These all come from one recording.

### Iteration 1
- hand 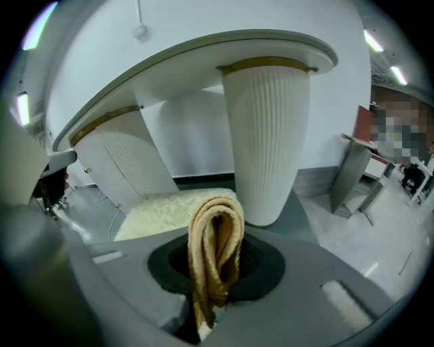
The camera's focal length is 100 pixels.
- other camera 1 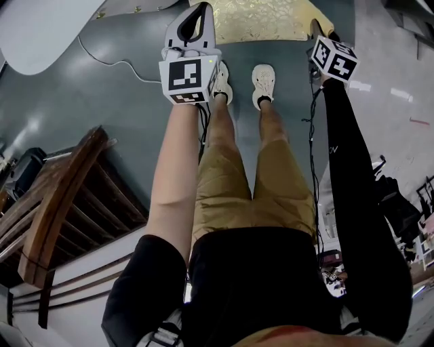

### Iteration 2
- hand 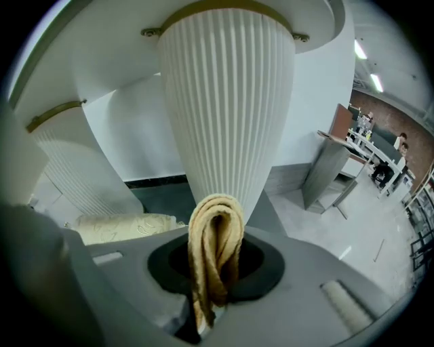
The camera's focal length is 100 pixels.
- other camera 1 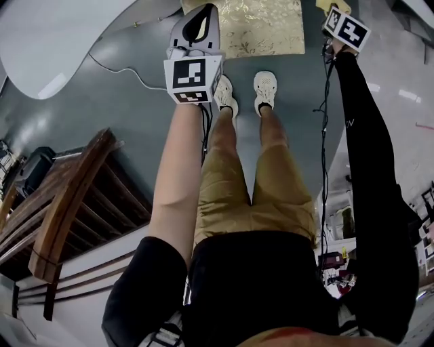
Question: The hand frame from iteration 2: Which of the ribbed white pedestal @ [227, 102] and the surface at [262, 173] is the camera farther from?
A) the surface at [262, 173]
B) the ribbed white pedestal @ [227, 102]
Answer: A) the surface at [262, 173]

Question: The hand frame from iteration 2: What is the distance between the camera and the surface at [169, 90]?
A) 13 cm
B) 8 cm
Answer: A) 13 cm

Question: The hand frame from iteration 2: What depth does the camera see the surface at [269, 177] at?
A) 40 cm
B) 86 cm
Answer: B) 86 cm

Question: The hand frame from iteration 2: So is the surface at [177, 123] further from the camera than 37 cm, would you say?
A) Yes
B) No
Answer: B) No

